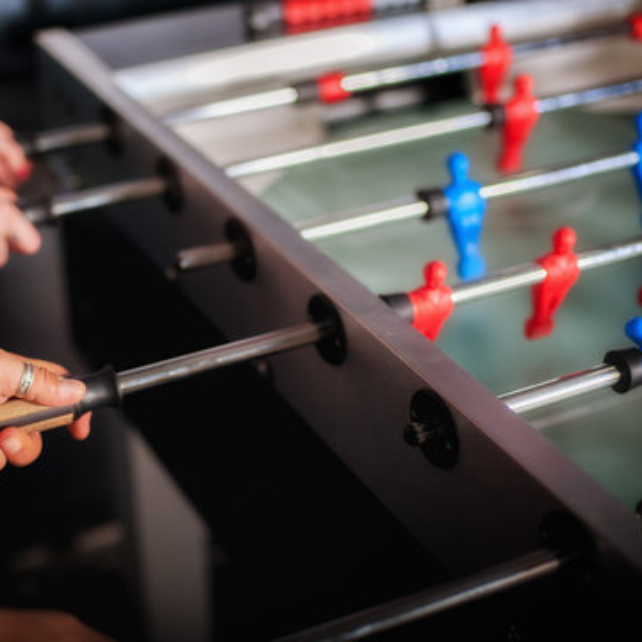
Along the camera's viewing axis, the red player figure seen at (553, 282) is 106.5 centimeters out.
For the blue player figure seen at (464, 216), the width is 3.1 centimeters.
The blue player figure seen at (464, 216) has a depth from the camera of 116.0 centimeters.
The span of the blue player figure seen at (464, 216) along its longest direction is 10.7 centimeters.
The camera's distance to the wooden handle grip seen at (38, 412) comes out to 95.3 centimeters.
